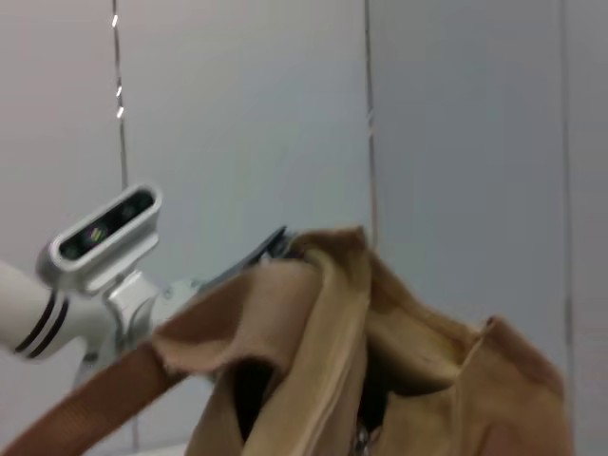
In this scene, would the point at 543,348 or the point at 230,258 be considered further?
the point at 230,258

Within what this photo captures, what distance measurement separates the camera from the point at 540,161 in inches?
25.74

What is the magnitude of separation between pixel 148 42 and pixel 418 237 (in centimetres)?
49.3

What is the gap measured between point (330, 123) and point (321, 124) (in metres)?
0.016

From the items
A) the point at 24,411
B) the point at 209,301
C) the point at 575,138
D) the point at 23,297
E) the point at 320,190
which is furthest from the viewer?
the point at 320,190

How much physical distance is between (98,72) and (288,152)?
304 millimetres

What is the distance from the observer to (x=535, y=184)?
66.1cm

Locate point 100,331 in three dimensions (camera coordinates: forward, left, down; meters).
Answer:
(0.449, 0.163, 0.079)

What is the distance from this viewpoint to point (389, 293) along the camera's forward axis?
0.841 ft

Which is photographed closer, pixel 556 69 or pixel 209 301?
pixel 209 301

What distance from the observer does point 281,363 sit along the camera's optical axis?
0.665ft

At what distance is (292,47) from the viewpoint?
0.935 metres

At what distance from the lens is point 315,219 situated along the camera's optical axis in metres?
0.962

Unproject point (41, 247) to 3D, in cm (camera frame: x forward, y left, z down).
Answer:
(80.0, 37.1, 2.5)

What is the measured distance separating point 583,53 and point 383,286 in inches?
18.47

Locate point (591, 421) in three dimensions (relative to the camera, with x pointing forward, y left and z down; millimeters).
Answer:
(607, -294, 201)

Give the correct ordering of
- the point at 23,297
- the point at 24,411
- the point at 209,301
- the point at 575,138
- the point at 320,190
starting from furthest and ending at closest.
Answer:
the point at 320,190 > the point at 24,411 > the point at 575,138 > the point at 23,297 > the point at 209,301

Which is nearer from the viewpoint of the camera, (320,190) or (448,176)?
(448,176)

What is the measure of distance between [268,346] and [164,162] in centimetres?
70.3

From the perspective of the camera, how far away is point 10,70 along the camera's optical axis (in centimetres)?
77.8

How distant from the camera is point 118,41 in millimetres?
831

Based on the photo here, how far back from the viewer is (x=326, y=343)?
214 millimetres

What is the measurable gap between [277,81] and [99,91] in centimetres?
27.2
